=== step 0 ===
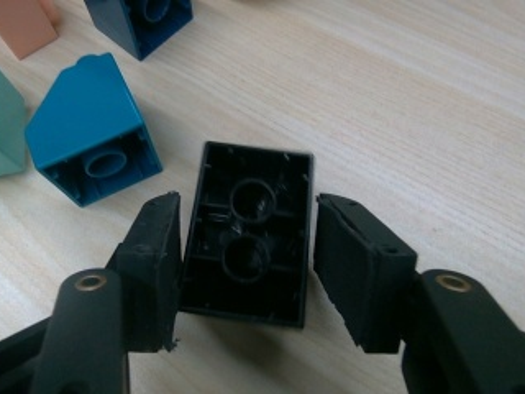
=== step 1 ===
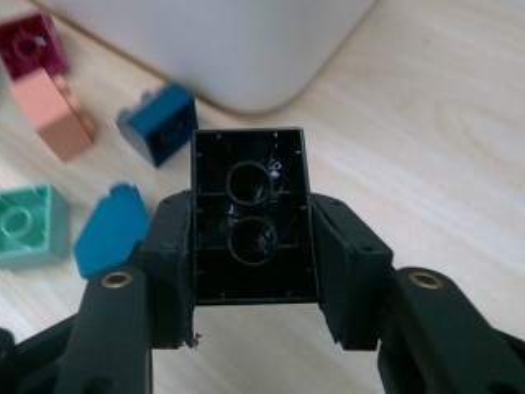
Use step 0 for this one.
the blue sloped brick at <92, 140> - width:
0.031 m
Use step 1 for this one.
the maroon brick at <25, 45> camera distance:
0.204 m
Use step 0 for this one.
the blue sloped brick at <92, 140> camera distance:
0.096 m
